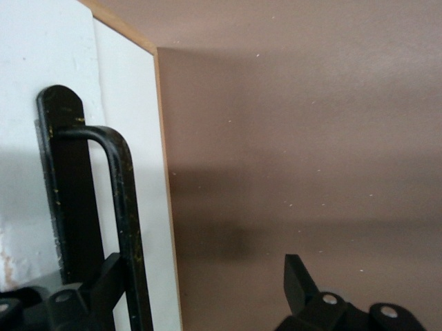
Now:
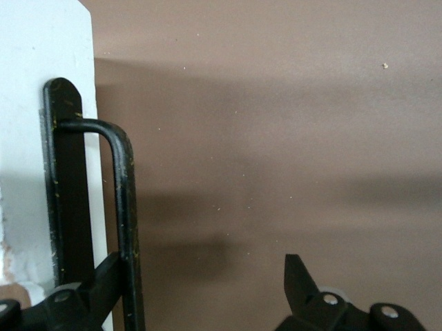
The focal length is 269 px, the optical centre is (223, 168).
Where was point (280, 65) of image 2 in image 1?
[372, 46]
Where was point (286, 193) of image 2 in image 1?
[372, 189]
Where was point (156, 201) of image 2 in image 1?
[229, 193]
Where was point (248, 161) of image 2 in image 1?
[330, 154]
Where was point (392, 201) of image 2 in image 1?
out of view
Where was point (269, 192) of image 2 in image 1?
[352, 187]
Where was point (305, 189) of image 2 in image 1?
[394, 186]
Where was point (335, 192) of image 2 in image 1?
[431, 190]
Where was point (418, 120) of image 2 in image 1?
out of view
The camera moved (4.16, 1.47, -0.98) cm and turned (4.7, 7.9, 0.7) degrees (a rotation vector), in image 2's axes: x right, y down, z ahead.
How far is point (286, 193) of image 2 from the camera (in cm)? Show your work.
Same point in image 1: (372, 189)
Lens distortion: small
Without the rotation = (372, 189) rotated by (-4.7, -7.9, -0.7) degrees = (328, 208)
Parallax in x = 328 - 286 = 42 px
Pixels from centre = 328 - 223 = 105 px
Depth = (focal length · move right - pixels from centre · move ahead) / parallax = (269 · 4.16 - 105 · (-0.98)) / 42 = (1119.04 - (-102.9)) / 42 = 1221.94 / 42 = 29.1 cm
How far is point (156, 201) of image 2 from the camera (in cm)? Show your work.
Same point in image 1: (229, 193)
Lens distortion: small
Without the rotation = (229, 193) rotated by (-4.7, -7.9, -0.7) degrees = (192, 216)
Parallax in x = 192 - 156 = 36 px
Pixels from centre = 192 - 223 = -31 px
Depth = (focal length · move right - pixels from centre · move ahead) / parallax = (269 · 4.16 - (-31) · (-0.98)) / 36 = (1119.04 - 30.38) / 36 = 1088.66 / 36 = 30.2 cm
